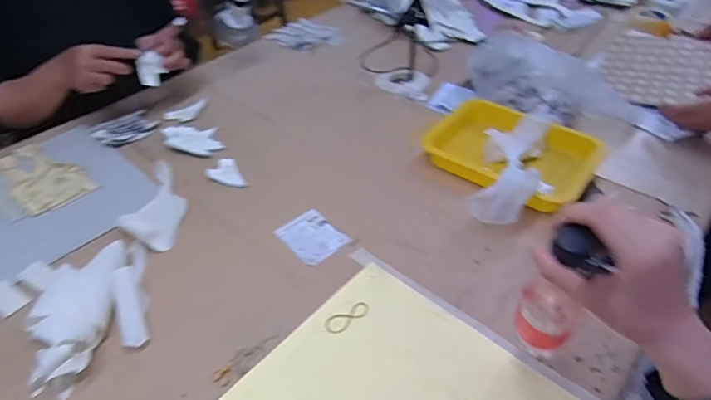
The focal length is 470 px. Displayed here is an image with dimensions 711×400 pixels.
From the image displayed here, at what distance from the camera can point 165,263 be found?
0.630 m

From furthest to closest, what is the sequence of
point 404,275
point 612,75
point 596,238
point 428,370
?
1. point 612,75
2. point 404,275
3. point 428,370
4. point 596,238

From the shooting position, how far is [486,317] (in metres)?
0.570

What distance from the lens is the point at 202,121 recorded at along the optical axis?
87.2 centimetres

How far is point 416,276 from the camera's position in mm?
623

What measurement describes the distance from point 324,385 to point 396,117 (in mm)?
519

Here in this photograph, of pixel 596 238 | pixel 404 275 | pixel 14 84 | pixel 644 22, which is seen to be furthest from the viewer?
pixel 644 22

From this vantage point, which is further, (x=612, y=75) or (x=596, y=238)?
(x=612, y=75)

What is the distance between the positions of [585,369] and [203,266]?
0.479 m

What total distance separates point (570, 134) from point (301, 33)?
719 millimetres

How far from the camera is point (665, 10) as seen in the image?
4.433 feet

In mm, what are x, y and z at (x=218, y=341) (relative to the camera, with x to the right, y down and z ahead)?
(-159, 165, 553)

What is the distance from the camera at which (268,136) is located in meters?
0.846

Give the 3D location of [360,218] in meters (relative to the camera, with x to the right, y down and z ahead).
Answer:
(0.008, 0.028, 0.699)

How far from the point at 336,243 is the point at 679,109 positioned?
2.327 feet

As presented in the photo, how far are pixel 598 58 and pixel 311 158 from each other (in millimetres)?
789

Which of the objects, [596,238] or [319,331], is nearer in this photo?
[596,238]

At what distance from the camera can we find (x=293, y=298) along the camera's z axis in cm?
59.7

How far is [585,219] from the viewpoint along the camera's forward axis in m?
0.339

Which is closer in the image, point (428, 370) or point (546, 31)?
point (428, 370)

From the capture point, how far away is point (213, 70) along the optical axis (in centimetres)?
102.2

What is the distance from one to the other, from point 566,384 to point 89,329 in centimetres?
52.9

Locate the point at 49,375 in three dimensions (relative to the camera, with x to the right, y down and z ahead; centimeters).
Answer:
(-31.8, 18.2, 49.3)
